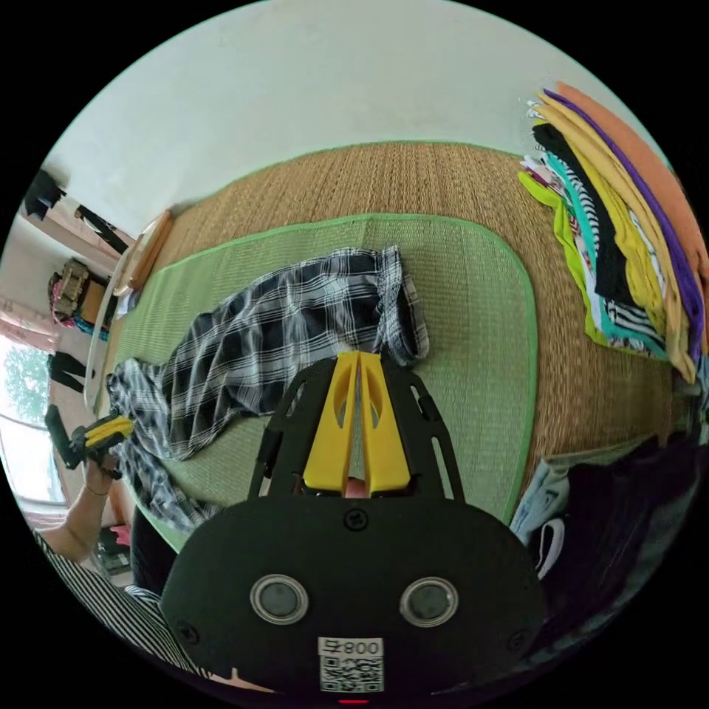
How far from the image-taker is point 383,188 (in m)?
0.270

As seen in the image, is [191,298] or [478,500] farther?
[191,298]

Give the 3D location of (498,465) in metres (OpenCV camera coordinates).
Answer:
(0.147, 0.108, 0.170)

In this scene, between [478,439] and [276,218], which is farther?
[276,218]

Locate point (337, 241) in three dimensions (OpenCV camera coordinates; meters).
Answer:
(-0.029, -0.169, 0.266)

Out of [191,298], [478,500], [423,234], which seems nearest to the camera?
[478,500]

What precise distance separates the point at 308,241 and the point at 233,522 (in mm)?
333

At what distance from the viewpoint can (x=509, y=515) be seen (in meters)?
0.153

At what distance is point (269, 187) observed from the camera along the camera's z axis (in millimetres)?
348

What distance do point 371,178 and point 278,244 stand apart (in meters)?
0.201

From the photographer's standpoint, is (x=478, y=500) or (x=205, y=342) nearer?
(x=478, y=500)

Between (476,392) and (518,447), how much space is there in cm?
7.9

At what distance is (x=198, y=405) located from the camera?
0.266 m

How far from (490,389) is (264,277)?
328 mm

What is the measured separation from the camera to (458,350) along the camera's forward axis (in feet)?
0.666

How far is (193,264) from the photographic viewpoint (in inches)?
14.67

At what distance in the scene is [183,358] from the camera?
0.297m

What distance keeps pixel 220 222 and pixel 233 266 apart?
207 mm

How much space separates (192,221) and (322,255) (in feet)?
1.909

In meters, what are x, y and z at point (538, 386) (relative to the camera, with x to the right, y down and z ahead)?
(0.199, 0.028, 0.175)

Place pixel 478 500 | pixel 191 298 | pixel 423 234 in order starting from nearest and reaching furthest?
pixel 478 500 → pixel 423 234 → pixel 191 298

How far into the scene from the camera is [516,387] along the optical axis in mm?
180

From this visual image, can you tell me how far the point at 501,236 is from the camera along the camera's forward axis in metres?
0.211
